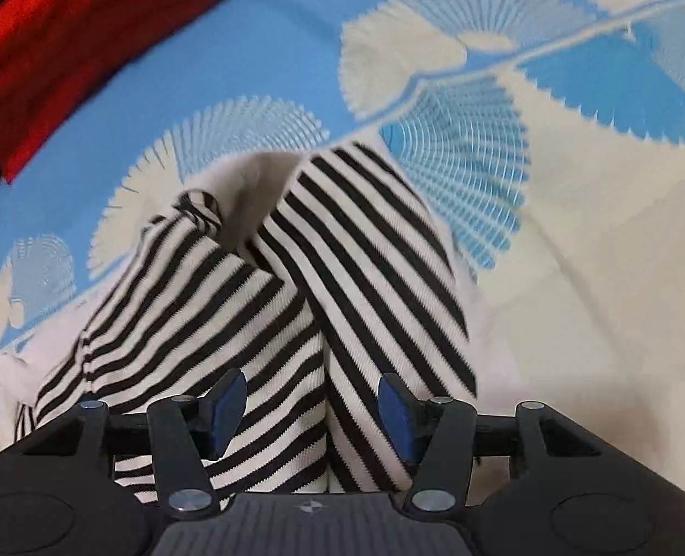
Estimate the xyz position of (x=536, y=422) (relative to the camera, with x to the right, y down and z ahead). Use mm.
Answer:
(43, 31, 80)

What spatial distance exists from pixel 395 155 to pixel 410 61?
0.365 ft

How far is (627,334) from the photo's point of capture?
18.5 cm

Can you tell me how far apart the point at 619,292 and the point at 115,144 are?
0.543 metres

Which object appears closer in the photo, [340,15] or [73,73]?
[340,15]

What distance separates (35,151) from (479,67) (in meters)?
0.713

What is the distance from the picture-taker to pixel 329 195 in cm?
27.4

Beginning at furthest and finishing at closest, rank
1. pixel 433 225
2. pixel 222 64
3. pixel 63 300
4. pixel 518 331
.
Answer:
pixel 222 64
pixel 63 300
pixel 433 225
pixel 518 331

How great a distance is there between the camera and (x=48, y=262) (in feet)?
1.316

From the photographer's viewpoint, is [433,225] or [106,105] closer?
[433,225]

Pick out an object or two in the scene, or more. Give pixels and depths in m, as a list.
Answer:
- folded red blanket (79, 23): 0.442 m

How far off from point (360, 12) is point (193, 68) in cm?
22.8

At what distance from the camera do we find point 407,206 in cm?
24.9

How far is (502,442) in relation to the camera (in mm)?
81

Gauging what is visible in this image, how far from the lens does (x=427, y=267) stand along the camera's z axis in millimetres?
236

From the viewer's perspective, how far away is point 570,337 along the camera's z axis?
0.198 metres

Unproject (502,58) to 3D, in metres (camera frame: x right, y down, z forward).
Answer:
(0.136, -0.182, 0.293)

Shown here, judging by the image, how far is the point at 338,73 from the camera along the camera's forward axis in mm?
350
